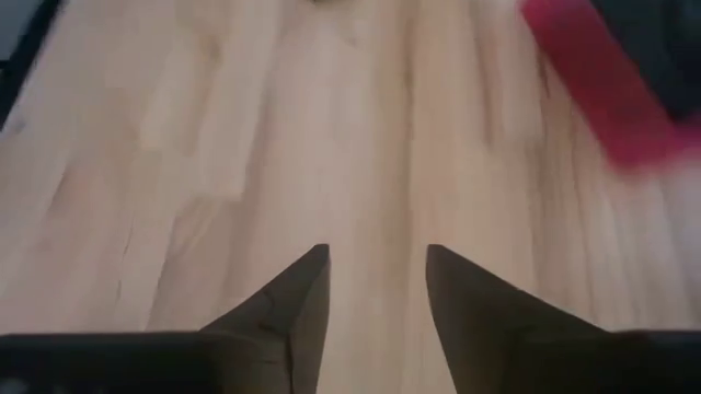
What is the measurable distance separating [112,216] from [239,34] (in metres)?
0.200

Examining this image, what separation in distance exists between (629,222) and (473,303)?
34.2 centimetres

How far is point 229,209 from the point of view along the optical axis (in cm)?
28.0

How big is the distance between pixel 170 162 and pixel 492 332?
0.285 m

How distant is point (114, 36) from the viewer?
320 millimetres

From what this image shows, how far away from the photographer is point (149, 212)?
0.890 ft

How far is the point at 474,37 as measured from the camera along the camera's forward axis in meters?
0.377

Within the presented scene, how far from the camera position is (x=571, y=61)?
0.357 meters

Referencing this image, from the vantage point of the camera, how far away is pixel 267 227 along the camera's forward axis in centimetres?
27.9

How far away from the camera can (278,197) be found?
28.9 cm

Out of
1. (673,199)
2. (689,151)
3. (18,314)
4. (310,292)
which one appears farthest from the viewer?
(673,199)

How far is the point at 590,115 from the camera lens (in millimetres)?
352

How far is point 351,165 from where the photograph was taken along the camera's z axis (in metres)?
0.307

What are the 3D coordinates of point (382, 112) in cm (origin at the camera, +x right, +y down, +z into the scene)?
(3.1, -8.1, 33.0)

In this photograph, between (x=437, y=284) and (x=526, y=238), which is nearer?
(x=437, y=284)

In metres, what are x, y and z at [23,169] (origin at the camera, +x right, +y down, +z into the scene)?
(-0.250, -0.023, 0.270)

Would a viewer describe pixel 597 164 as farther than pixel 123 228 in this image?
Yes

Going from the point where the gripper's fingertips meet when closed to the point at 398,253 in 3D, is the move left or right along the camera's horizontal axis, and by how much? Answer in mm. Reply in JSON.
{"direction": "right", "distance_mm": 29}

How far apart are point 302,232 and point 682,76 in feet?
1.110

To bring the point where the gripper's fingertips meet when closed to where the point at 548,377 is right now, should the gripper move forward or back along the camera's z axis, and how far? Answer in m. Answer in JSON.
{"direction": "back", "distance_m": 0.057}

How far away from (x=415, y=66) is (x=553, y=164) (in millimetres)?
163

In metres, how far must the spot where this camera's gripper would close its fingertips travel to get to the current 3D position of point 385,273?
0.176

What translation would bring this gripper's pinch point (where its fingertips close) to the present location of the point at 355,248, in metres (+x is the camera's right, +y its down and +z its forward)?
(-0.005, 0.021, 0.174)

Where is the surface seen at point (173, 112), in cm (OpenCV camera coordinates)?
(-15.0, -7.4, 30.3)

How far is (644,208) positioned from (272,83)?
14.50 inches

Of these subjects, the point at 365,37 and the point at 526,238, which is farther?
the point at 365,37

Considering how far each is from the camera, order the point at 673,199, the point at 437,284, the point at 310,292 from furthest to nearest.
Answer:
the point at 673,199
the point at 437,284
the point at 310,292
